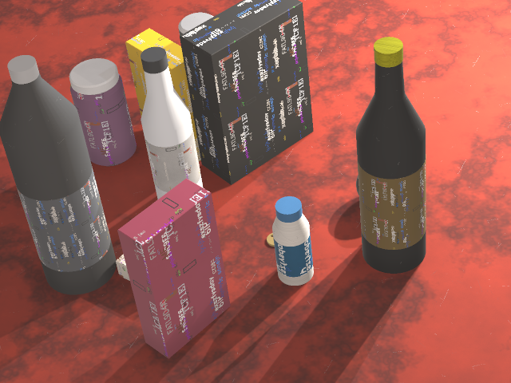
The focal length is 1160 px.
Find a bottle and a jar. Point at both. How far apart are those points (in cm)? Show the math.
Bottle: pixel (167, 127), depth ≈ 138.0 cm
Jar: pixel (103, 112), depth ≈ 149.3 cm
Gap across the image ≈ 9.5 cm
Depth gap = 149.3 - 138.0 = 11.3 cm
Total distance = sqrt(gap across the image^2 + depth gap^2) = sqrt(9.5^2 + 11.3^2) = 14.8 cm
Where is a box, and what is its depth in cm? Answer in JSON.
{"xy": [176, 266], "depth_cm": 123.9}
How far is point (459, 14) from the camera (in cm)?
174.2
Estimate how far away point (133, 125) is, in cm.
162.2
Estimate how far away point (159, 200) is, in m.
1.228
